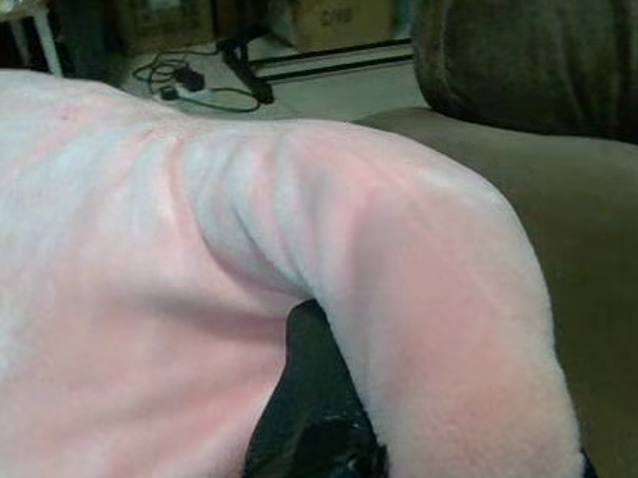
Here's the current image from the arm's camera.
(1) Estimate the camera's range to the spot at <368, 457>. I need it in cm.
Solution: 6.0 centimeters
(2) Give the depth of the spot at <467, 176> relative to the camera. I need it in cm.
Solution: 7.7 centimeters
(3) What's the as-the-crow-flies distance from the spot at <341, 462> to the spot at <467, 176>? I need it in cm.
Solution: 3.8 centimeters
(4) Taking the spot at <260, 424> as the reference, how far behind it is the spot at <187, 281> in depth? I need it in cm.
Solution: 4.2 centimeters
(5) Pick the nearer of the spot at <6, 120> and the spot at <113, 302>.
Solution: the spot at <113, 302>
